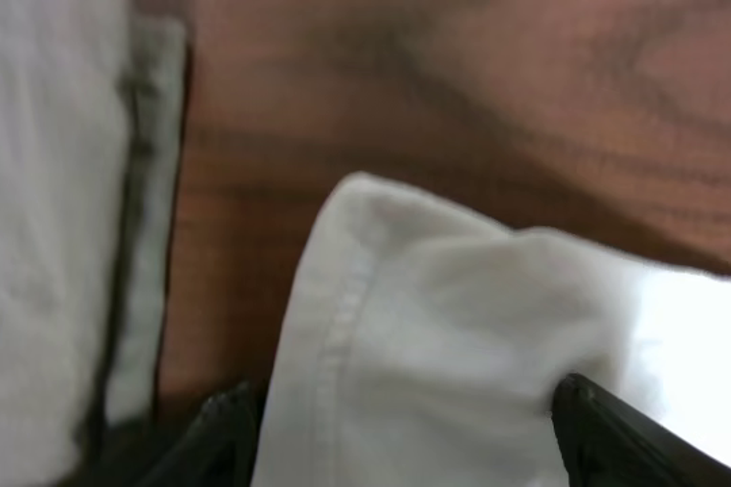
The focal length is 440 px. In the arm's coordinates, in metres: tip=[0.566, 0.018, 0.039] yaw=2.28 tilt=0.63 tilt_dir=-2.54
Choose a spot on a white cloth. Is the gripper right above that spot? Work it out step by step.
White cloth: pixel (452, 309)
Going straight down, the gripper lands at: (395, 381)
Gap right in the picture ≈ 0.016 m
Gap up in the picture ≈ 0.020 m
Picture right, in the arm's axes = (cos(yaw), sin(yaw)) = (cos(2.28), sin(2.28)) = (-0.651, 0.759)
Picture up, in the arm's axes = (-sin(yaw), cos(yaw)) = (-0.759, -0.651)
Move = gap right · picture right + gap up · picture up = 0.016 · (-0.651, 0.759) + 0.020 · (-0.759, -0.651) = (-0.026, -0.001) m
Goal = tip + move = (0.566, 0.018) + (-0.026, -0.001) = (0.540, 0.017) m
Distance to move = √((-0.026)² + (-0.001)²) = 0.026 m
Lined up (within 0.02 m)? 0.026 ≥ 0.02, so no
